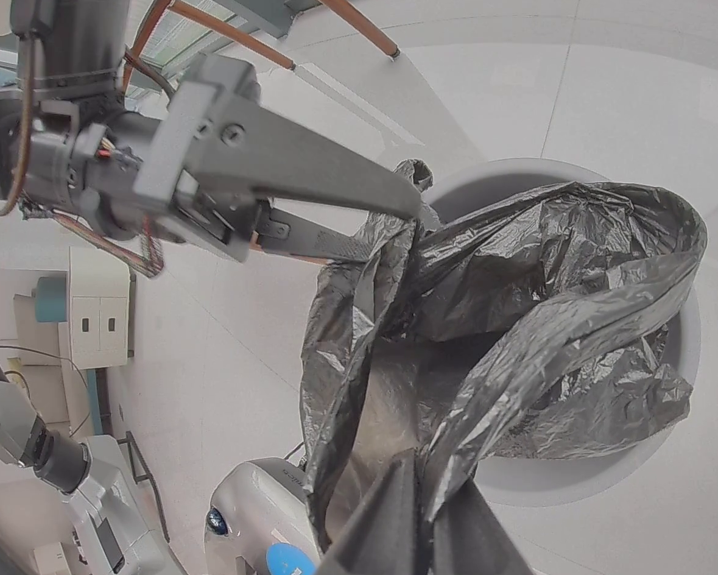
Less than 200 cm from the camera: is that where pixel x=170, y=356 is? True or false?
True
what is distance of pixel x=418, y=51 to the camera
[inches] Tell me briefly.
From the viewpoint of this photo, pixel x=418, y=51 is 19 in away.
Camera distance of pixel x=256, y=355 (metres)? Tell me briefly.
The range from the camera to pixel x=256, y=355 is 0.76 m.
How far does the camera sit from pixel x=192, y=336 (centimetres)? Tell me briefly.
In this image, the depth of pixel x=192, y=336 is roughly 104 cm.
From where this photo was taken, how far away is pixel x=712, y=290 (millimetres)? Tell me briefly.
Pixel x=712, y=290 is at a depth of 223 mm.
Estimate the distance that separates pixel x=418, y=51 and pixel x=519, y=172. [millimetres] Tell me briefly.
distance from pixel x=418, y=51 to pixel x=519, y=172 is roughly 481 mm
